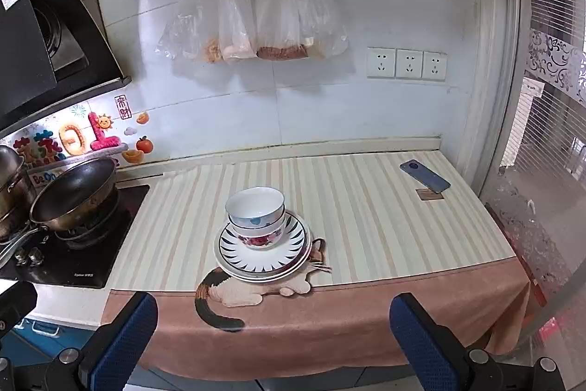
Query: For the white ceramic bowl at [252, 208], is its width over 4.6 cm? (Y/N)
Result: Y.
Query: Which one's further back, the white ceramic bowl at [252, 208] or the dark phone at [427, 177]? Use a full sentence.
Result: When the white ceramic bowl at [252, 208] and the dark phone at [427, 177] are compared by camera distance, the farther is the dark phone.
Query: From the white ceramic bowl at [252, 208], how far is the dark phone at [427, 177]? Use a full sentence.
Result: The direct distance between the white ceramic bowl at [252, 208] and the dark phone at [427, 177] works out to 54.5 cm.
